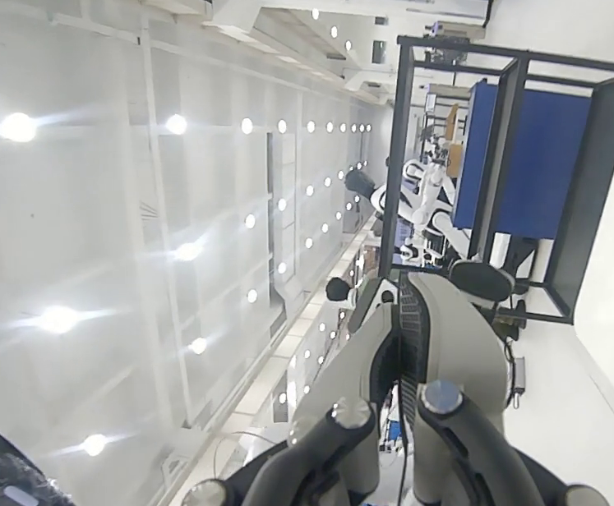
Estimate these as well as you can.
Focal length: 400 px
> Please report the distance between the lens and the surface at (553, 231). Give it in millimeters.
Roughly 1529 mm from the viewpoint.
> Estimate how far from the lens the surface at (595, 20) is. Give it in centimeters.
Close to 225.6 cm.
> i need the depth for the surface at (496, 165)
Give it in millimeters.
Maybe 1267 mm.
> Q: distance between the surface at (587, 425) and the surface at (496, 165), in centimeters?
Just about 136.7 cm.
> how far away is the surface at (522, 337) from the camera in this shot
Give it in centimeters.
Roughly 281.9 cm from the viewpoint.
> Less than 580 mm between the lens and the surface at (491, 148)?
No.
